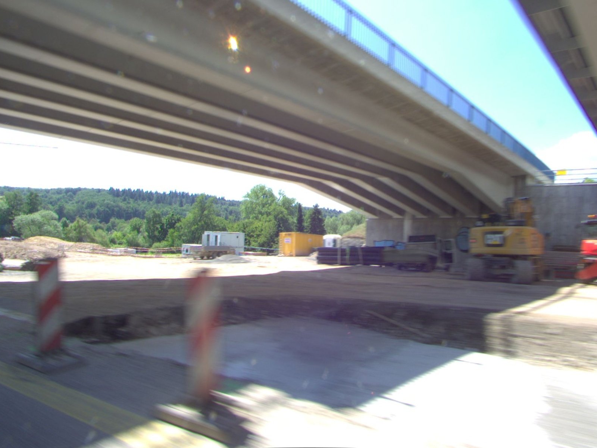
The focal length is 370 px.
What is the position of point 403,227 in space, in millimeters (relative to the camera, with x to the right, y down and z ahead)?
(8570, 314, 29638)

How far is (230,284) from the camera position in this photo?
46.5 feet

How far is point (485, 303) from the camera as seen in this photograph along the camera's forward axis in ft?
34.5

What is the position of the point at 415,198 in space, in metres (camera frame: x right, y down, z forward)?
(7.87, -1.67, 24.42)

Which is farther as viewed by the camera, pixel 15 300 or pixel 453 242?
pixel 453 242

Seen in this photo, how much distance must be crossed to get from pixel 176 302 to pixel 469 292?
10.5 m

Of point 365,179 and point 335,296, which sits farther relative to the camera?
point 365,179

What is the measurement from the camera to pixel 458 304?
10.4m

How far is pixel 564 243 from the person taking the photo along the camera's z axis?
23.9 metres

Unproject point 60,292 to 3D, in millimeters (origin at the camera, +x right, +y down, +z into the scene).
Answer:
(-2885, 797, 4504)

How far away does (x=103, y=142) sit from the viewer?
16268 mm

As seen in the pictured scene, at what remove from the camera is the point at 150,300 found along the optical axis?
9.05 m

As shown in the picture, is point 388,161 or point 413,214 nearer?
point 388,161

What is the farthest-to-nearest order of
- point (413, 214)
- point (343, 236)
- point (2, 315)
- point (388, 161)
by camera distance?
1. point (343, 236)
2. point (413, 214)
3. point (388, 161)
4. point (2, 315)

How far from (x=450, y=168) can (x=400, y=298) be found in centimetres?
977

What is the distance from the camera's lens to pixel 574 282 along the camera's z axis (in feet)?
58.6

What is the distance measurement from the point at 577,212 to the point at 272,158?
2051 cm

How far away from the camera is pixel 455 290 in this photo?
14184mm

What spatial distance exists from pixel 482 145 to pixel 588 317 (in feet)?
39.6

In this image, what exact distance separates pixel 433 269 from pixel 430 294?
12.4 metres

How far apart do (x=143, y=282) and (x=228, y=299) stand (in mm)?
5848

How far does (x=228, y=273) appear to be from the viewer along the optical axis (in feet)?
66.6

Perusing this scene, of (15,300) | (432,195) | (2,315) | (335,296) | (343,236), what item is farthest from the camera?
(343,236)
